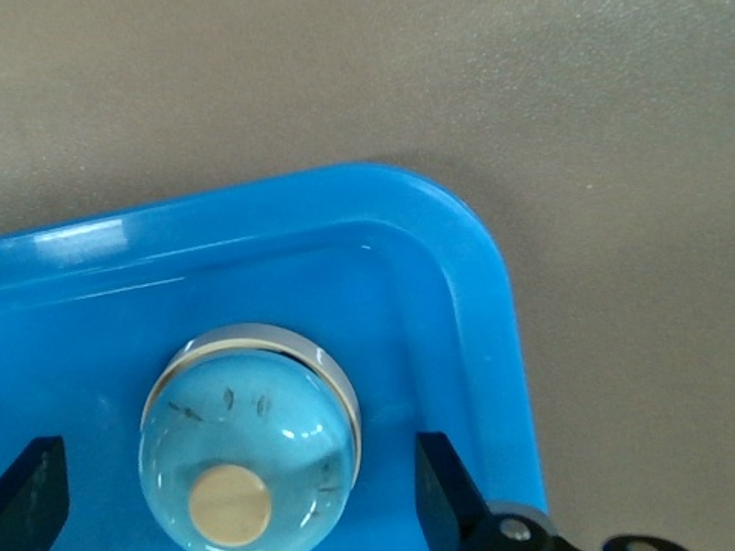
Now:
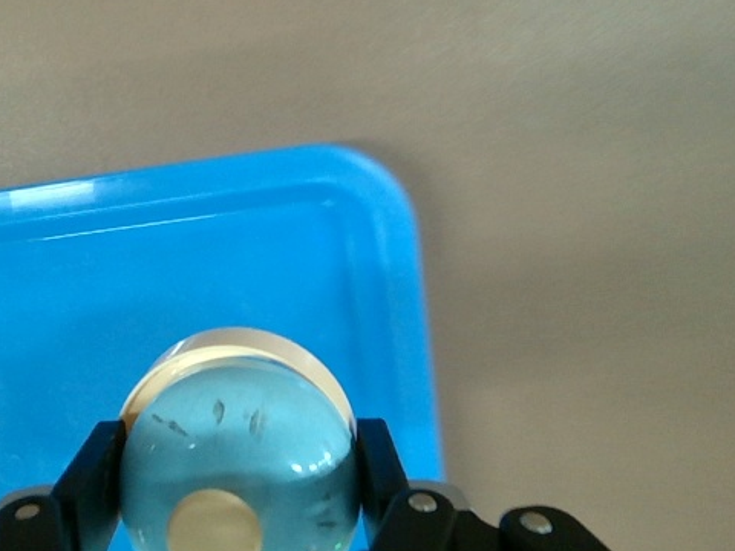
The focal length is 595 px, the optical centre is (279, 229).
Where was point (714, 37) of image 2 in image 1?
out of view
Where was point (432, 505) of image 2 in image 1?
on the gripper
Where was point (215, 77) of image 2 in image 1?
[194, 76]
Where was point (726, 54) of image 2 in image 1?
out of view
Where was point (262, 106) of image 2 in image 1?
[264, 112]
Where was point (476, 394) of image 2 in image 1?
[606, 511]
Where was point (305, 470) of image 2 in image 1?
moved
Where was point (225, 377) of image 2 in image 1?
moved
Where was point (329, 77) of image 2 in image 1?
[360, 63]
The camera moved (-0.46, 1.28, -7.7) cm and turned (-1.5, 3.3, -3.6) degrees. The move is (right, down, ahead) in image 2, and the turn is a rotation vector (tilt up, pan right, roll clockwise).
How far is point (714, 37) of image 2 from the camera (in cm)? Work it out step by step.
In image 1: out of view, so can't triangulate
Depth by eye ≈ 22.8 cm
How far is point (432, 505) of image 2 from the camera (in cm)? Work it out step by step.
In image 1: it moves with the camera, so can't triangulate
Depth by eye ≈ 11.1 cm
